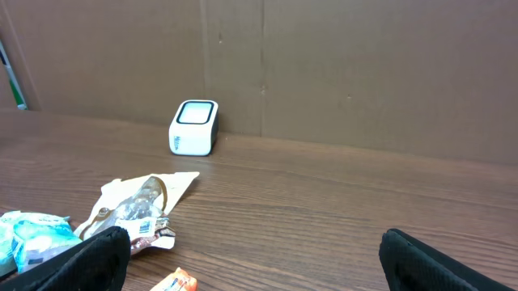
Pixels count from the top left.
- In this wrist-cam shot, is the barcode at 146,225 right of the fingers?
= no
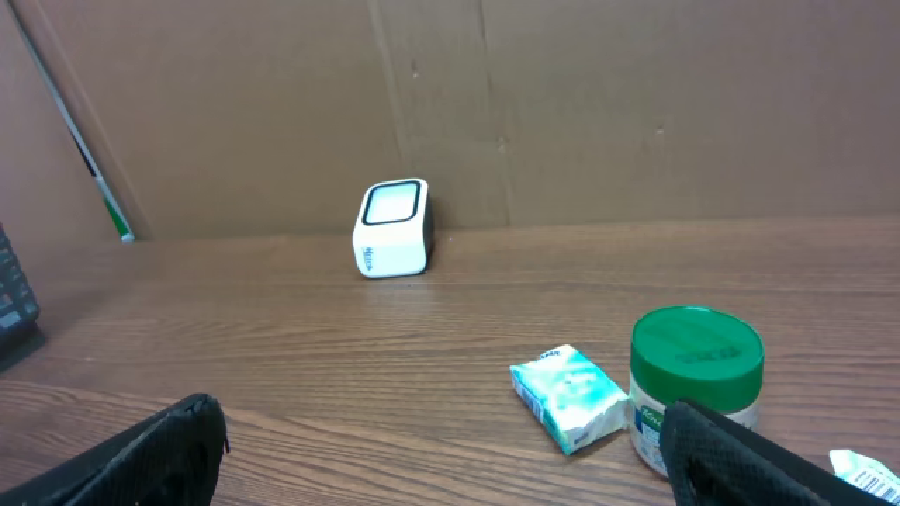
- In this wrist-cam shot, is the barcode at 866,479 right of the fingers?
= yes
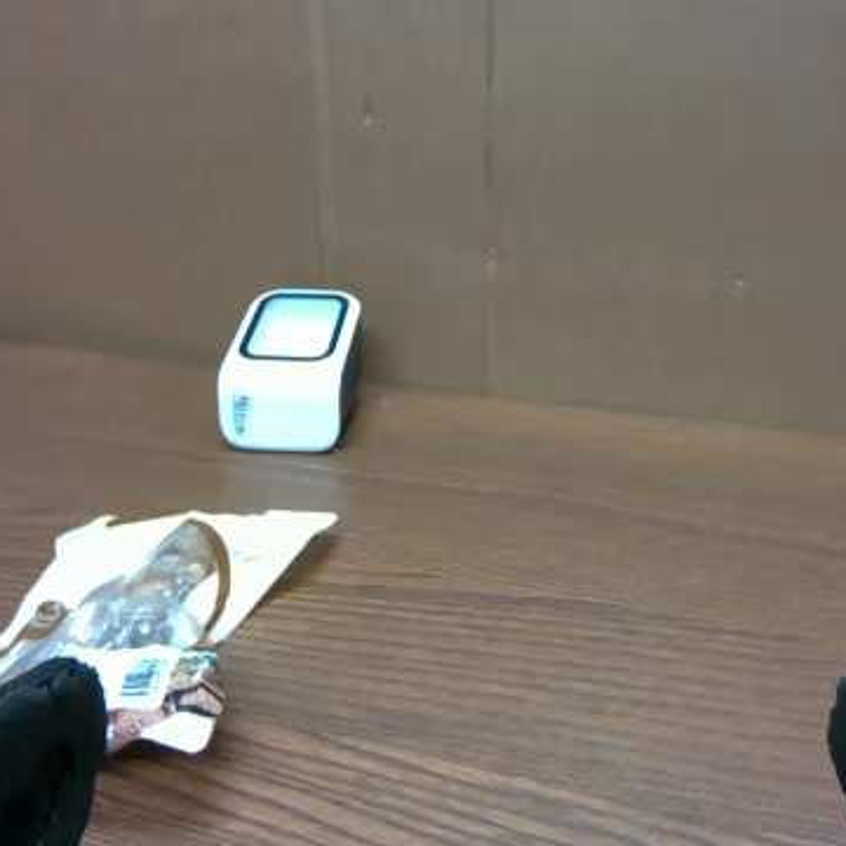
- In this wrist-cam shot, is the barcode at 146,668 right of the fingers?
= no
